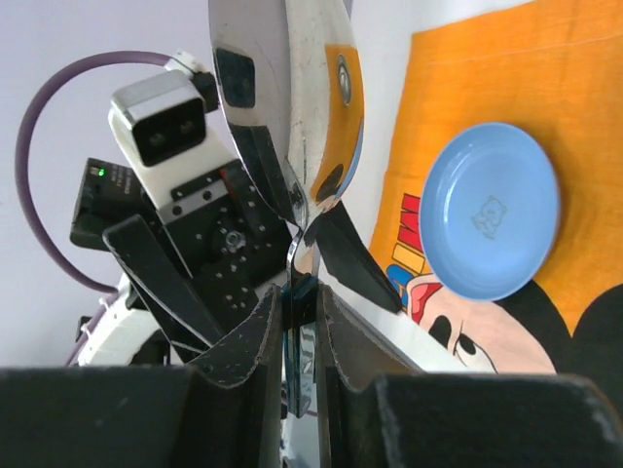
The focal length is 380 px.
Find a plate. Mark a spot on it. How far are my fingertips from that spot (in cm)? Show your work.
Where the fingertips would meet: at (301, 289), depth ≈ 14.9 cm
Plate: at (490, 204), depth ≈ 43.9 cm
Ahead = object depth − fingertip depth = 43.9 − 14.9 = 29.0 cm
Right of the fingertips ≈ 21.0 cm
Down from the fingertips ≈ -5.8 cm
Total distance = √(ahead² + right² + down²) = √(29.0² + 21.0² + (-5.8)²) = 36.3 cm
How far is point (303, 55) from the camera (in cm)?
10.0
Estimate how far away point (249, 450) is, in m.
0.061
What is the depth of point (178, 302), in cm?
19.5
